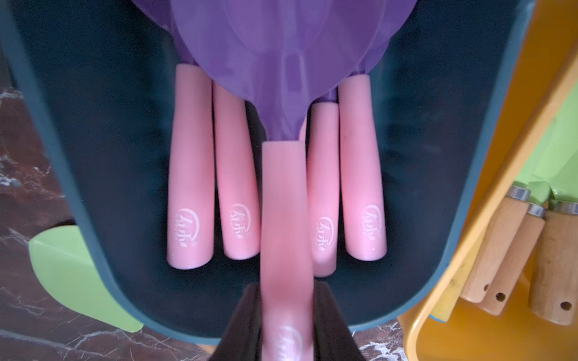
1. Tell me the distance from the camera to the point at <281, 338>.
The camera is 7.5cm from the point at <281, 338>.
2. Tell me the distance from the camera to the blue bin at <93, 140>.
The camera is 8.0cm from the blue bin at <93, 140>.
3. Tell me the distance from the camera to the point at <154, 304>.
The camera is 10.0cm from the point at <154, 304>.
4. Tell me the distance from the camera to the point at <100, 241>.
The camera is 8.3cm from the point at <100, 241>.
5. Tell me the distance from the camera to the point at <85, 139>.
The camera is 7.7cm from the point at <85, 139>.
6. Tell me the distance from the camera to the point at <199, 299>.
The camera is 11.3cm from the point at <199, 299>.
